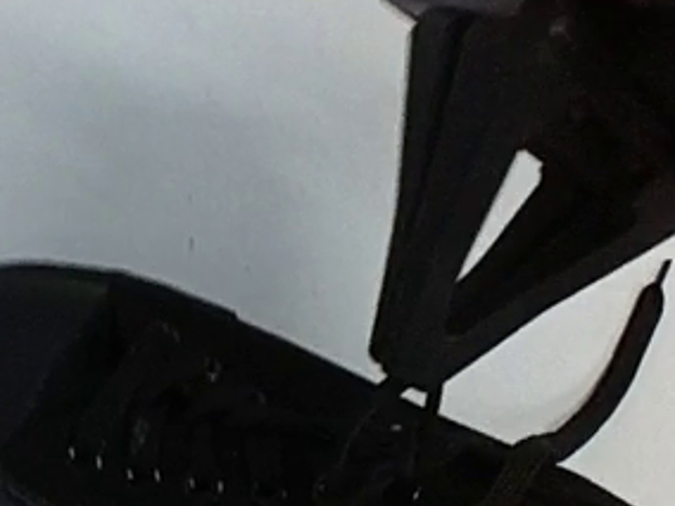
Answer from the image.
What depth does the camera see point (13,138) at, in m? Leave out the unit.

0.323

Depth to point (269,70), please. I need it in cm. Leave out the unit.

37.5

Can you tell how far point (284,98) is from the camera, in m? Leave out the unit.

0.363

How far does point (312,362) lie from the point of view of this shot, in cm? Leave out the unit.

24.3

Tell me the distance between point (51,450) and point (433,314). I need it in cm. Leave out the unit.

10.6

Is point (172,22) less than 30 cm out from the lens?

No.

